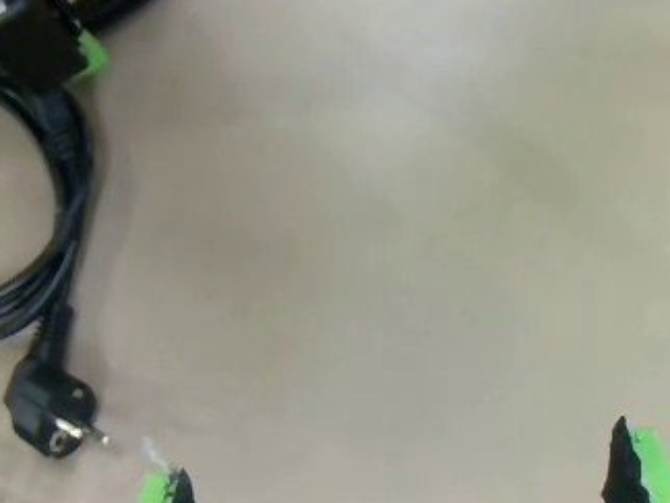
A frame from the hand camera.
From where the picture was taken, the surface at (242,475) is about 0.323m away.
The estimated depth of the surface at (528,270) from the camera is 0.323m.
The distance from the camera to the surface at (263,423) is 0.325m.
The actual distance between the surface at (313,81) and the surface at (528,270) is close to 0.131m.
